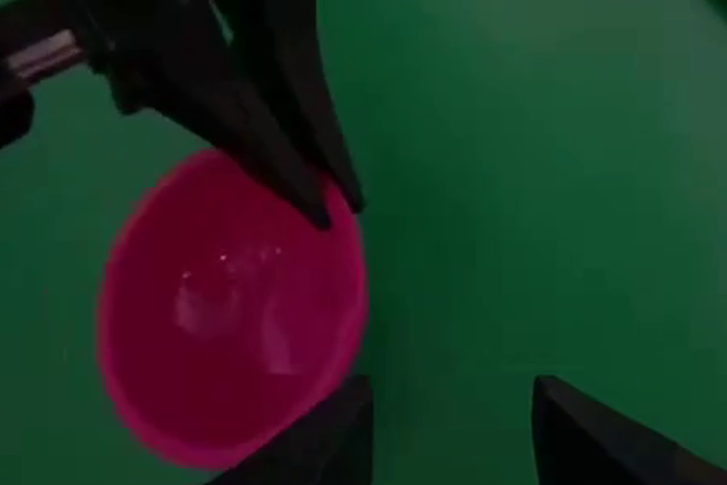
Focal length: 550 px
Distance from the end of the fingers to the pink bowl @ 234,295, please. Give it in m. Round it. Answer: 0.14
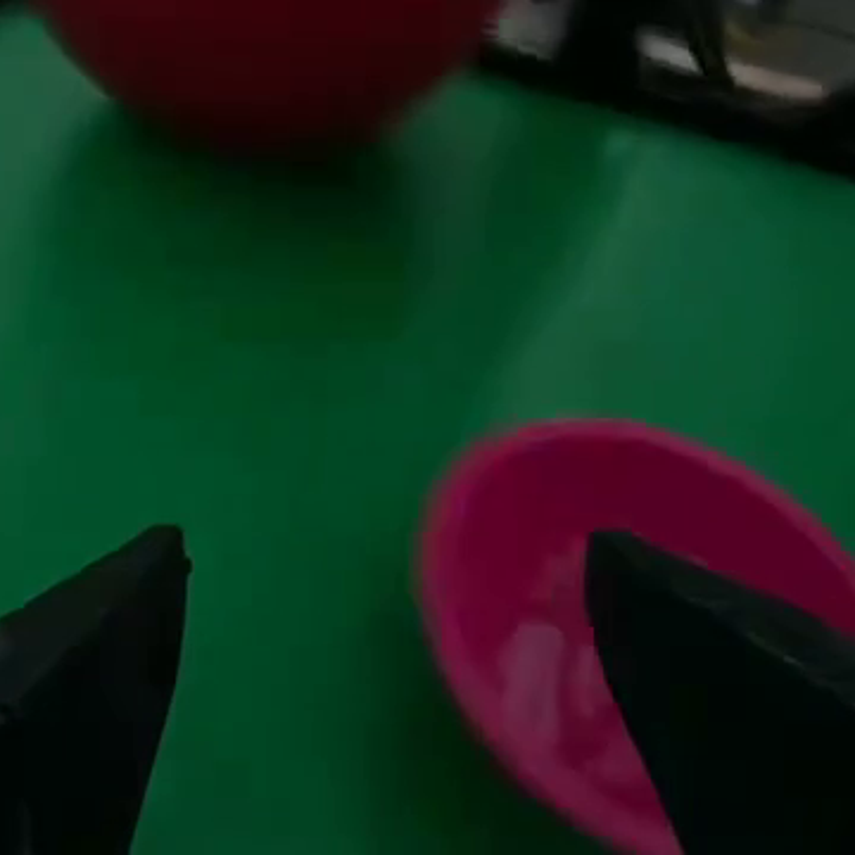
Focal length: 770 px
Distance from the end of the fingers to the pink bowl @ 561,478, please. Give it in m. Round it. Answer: 0.13
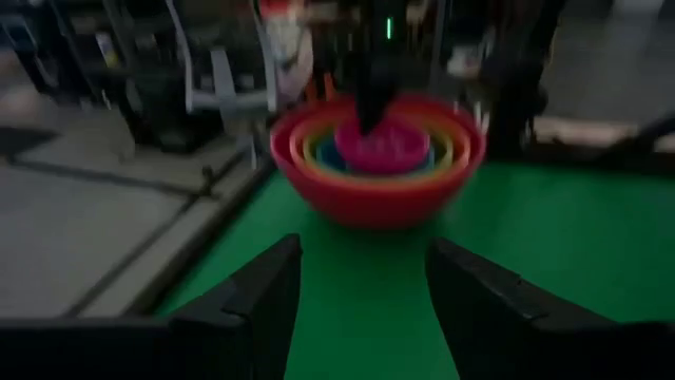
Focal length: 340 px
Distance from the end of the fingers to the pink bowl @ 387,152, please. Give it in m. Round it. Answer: 0.34
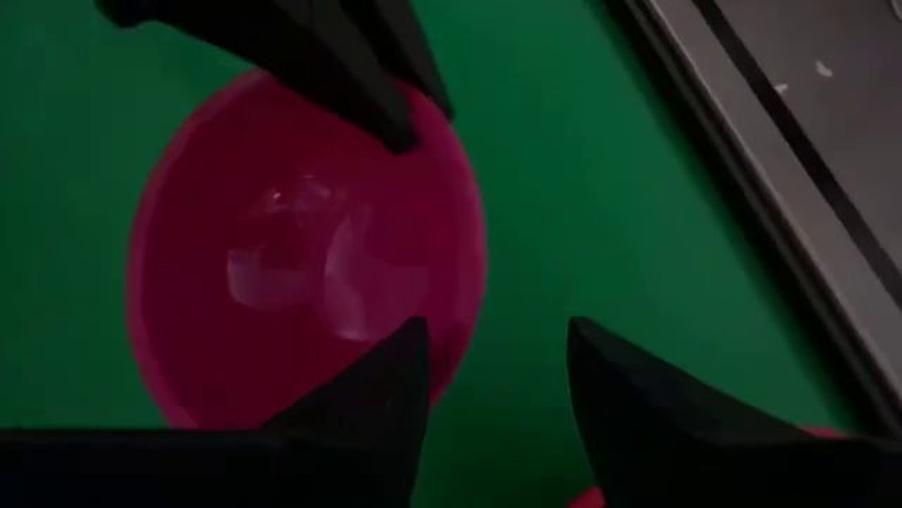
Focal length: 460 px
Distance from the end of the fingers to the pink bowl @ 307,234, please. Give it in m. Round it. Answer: 0.08
